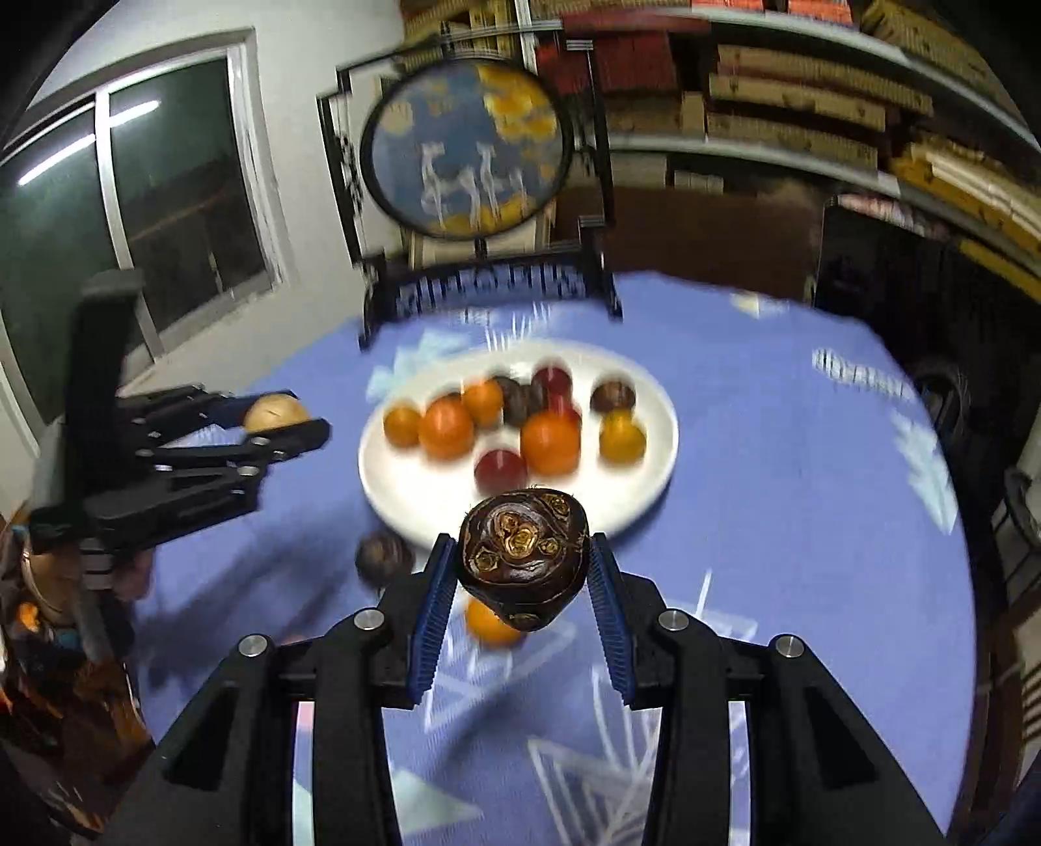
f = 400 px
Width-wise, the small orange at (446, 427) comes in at 0.046 m.
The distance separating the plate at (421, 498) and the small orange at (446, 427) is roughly 0.059 m.
